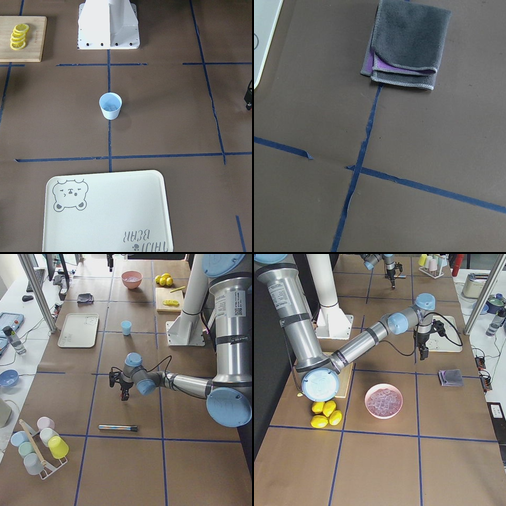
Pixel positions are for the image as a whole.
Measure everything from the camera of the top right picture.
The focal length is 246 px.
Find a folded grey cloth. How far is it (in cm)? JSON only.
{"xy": [407, 45], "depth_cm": 39.5}
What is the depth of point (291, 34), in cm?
41.4
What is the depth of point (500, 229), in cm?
38.1
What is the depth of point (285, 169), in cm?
39.6
